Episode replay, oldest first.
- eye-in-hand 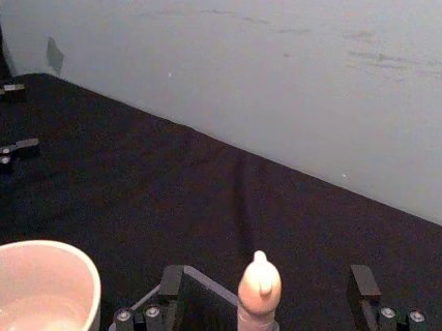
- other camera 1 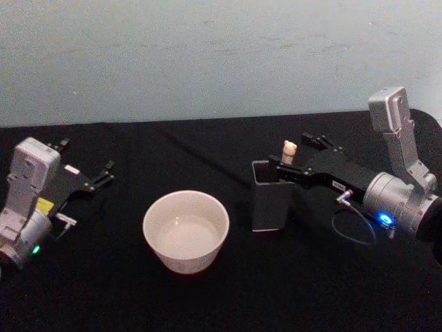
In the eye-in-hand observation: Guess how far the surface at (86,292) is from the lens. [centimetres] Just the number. 30.3
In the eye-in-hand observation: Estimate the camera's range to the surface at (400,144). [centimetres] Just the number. 40.3
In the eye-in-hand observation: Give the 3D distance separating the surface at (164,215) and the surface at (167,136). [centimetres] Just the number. 17.3
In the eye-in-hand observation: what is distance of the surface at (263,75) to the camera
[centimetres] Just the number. 48.1
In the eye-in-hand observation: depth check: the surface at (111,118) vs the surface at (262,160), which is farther surface at (111,118)
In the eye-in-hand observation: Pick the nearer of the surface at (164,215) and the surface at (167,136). surface at (164,215)
